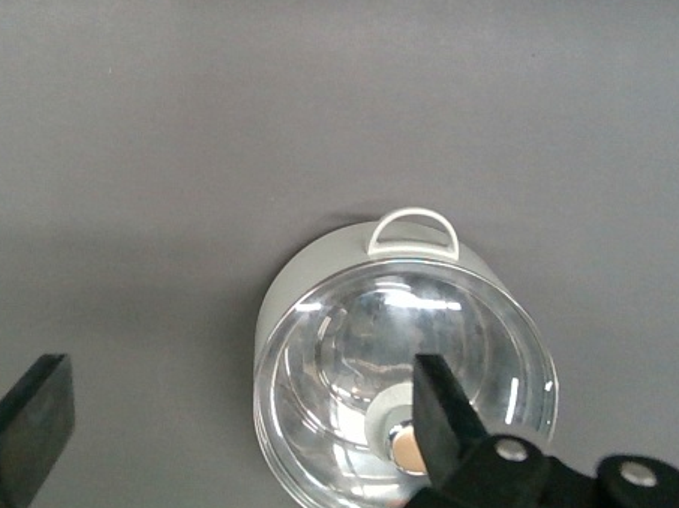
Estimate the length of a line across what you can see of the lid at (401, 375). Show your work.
True span ≈ 23.4 cm
Endpoints: (262, 448), (523, 313)
Span in pixels = sqrt((523 - 262)^2 + (448 - 313)^2) = 294 px
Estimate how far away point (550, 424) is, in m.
0.472
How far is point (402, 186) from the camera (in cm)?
56.6
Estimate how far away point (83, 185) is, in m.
0.572
